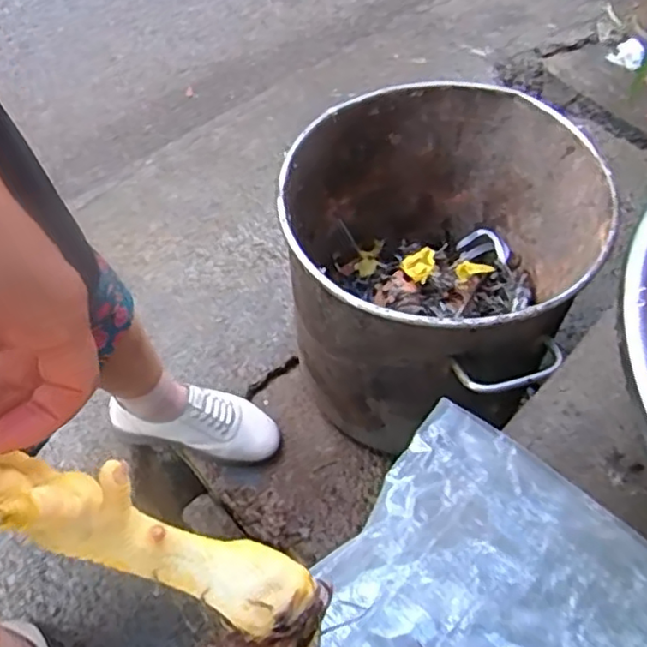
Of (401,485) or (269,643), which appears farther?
(401,485)

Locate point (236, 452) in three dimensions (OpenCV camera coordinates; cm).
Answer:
(-11.2, 16.4, 82.7)

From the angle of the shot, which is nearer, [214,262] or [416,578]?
[416,578]

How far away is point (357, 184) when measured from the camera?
32.93 inches

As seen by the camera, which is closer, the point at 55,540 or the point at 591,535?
the point at 55,540

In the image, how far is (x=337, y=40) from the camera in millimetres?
1485

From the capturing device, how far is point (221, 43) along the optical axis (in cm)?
146.7

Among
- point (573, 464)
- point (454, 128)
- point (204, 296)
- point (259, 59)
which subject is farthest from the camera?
point (259, 59)

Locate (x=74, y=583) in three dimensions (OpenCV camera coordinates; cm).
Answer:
(-29.2, 30.3, 76.3)

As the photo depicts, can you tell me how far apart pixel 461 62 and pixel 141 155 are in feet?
2.260

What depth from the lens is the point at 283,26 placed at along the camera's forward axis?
1509 mm

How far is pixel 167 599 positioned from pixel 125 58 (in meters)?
1.130

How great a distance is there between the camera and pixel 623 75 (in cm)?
125.1

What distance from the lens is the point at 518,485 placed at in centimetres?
40.9

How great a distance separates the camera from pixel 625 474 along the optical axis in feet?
1.506

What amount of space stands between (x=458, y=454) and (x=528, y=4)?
4.431 feet

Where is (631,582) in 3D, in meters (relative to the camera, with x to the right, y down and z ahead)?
(0.188, 0.158, 0.398)

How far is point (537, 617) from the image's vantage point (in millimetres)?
401

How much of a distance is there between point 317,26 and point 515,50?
1.615ft

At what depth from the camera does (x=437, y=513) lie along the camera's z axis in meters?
0.422

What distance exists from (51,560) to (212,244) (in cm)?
52.6

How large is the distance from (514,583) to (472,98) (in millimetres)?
556

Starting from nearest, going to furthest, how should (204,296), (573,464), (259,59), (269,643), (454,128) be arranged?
(269,643)
(573,464)
(454,128)
(204,296)
(259,59)
